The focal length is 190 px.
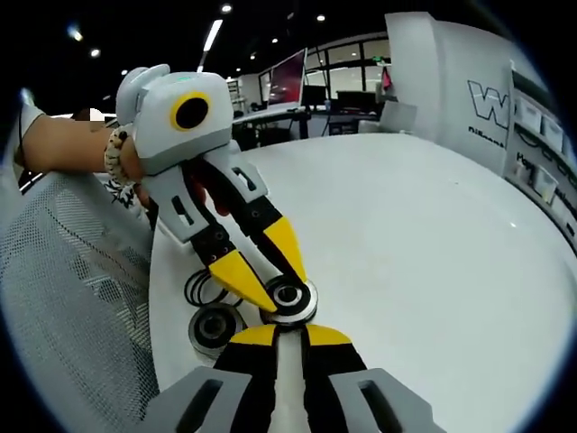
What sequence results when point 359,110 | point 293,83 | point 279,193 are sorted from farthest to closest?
point 359,110
point 293,83
point 279,193

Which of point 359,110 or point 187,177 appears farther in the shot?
point 359,110

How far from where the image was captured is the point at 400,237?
0.19m

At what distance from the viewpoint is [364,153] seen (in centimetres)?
45.7

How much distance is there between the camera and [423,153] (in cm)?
51.8

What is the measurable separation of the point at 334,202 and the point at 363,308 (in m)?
0.16

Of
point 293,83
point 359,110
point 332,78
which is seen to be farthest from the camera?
point 332,78

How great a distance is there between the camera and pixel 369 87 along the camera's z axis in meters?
2.50

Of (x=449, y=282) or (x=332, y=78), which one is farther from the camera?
(x=332, y=78)

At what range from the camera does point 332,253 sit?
18.3 centimetres

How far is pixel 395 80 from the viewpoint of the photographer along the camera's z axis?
5.167 ft

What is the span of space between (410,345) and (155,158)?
218 millimetres

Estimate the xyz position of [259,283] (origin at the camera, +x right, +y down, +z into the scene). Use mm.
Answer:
(-19, 33, 114)

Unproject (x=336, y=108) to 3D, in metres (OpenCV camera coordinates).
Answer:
(0.572, -1.511, 1.988)

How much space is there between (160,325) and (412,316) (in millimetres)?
211

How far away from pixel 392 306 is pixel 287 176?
0.921 ft

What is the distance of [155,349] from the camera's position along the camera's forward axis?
10.3 centimetres

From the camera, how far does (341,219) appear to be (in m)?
0.23

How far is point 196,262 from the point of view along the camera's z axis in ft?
0.60

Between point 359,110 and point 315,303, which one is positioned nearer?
point 315,303

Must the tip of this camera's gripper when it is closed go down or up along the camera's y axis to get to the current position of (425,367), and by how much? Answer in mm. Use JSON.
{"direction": "down", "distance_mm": 37}

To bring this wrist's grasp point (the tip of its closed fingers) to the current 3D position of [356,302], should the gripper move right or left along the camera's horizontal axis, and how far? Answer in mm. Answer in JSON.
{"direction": "right", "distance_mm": 48}

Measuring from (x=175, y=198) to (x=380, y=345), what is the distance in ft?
0.58

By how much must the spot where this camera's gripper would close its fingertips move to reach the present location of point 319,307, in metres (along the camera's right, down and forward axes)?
(0.018, -0.002, 0.013)

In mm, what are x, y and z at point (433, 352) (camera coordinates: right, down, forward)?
(107, 92, 91)

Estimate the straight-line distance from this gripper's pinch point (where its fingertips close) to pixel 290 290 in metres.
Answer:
0.02

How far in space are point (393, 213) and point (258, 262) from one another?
0.19m
